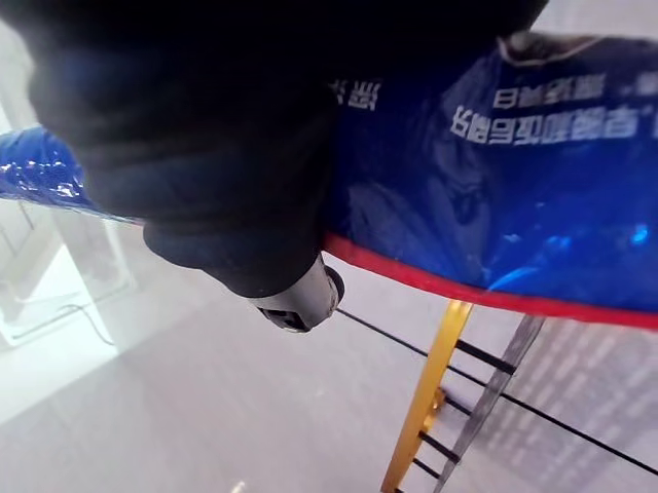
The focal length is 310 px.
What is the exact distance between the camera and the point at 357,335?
0.417 meters

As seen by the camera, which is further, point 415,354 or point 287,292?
point 415,354

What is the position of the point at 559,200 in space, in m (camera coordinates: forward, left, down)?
(0.054, -0.042, -0.010)

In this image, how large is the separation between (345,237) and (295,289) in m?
0.019

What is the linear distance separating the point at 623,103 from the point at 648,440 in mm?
364

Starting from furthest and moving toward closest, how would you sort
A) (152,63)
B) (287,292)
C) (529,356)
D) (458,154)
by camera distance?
(529,356)
(287,292)
(458,154)
(152,63)

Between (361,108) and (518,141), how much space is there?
0.031 m

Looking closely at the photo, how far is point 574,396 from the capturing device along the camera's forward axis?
0.284 m

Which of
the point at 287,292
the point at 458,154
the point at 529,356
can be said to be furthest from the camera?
the point at 529,356

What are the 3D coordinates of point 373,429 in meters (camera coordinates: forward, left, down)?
(0.472, -0.082, 0.259)

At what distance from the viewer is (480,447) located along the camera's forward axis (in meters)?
0.375

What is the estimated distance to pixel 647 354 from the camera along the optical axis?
23.6cm

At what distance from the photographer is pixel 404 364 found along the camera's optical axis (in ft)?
1.269

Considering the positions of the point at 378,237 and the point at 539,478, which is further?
the point at 539,478

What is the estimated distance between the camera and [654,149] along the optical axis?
4.7 cm

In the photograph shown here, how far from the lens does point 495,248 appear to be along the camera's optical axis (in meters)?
0.060

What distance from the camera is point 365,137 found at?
6.8 cm

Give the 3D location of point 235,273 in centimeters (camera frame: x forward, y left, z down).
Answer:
(6.9, 1.8, 0.3)

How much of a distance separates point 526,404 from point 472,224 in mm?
348

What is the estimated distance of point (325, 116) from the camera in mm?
64

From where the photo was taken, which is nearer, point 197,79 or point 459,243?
point 197,79

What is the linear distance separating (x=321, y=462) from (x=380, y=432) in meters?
0.198

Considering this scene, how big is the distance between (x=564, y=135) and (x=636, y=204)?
16 millimetres
